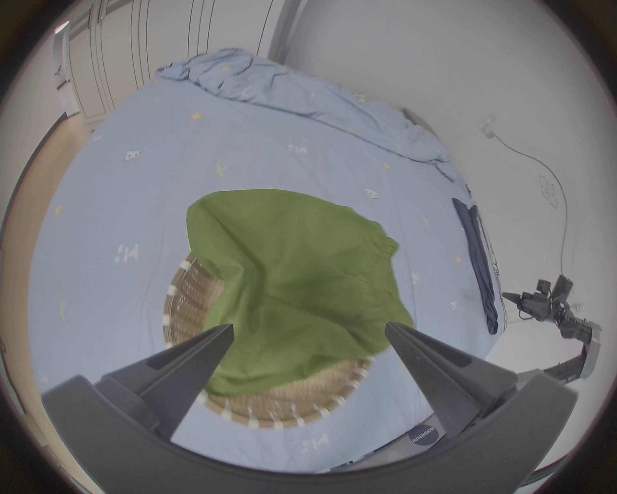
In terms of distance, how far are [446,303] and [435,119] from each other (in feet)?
6.35

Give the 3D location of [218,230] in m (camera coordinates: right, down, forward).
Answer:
(-0.095, -0.018, 0.161)

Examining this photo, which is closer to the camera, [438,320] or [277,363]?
[277,363]

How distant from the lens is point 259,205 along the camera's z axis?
0.606ft

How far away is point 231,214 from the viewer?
6.92 inches

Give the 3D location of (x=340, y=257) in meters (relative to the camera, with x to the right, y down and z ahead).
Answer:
(0.040, 0.013, 0.205)

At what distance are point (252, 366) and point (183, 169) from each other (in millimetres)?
366

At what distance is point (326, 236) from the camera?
0.656ft

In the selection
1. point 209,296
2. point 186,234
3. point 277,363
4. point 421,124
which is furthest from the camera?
point 421,124

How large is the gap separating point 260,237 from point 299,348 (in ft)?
0.43

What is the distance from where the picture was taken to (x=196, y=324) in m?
0.16

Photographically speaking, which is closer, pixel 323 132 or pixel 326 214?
pixel 326 214

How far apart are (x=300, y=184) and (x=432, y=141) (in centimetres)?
93.0

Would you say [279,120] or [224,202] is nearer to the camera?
[224,202]

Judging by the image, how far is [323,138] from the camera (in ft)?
1.47

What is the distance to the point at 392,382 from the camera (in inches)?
10.50

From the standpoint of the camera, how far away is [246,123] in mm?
364

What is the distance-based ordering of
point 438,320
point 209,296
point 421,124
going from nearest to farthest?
point 209,296 → point 438,320 → point 421,124

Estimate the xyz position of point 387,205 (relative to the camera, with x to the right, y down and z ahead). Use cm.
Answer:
(22.4, -12.0, 43.6)

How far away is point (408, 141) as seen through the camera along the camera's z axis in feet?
1.96

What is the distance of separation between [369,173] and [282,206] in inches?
15.10

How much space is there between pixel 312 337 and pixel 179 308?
0.15m

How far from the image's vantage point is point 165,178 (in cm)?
25.0
